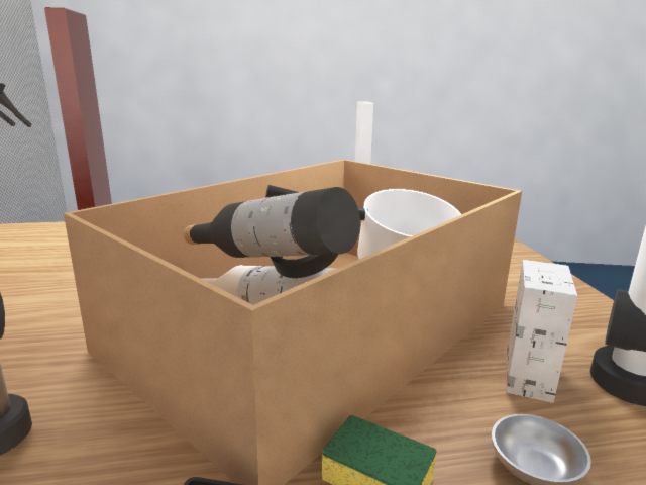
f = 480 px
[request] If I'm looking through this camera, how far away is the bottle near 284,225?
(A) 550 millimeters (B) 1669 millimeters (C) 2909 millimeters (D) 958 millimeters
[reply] A
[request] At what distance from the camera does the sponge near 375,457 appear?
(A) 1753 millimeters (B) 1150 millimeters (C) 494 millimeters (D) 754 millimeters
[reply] C
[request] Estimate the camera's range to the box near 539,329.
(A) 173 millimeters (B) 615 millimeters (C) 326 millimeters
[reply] B
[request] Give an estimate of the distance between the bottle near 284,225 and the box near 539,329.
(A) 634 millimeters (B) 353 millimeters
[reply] B
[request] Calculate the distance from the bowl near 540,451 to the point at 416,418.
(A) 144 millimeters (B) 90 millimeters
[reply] A
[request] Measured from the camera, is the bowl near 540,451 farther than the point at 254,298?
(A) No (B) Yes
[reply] A
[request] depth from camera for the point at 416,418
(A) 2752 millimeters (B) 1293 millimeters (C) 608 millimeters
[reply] C
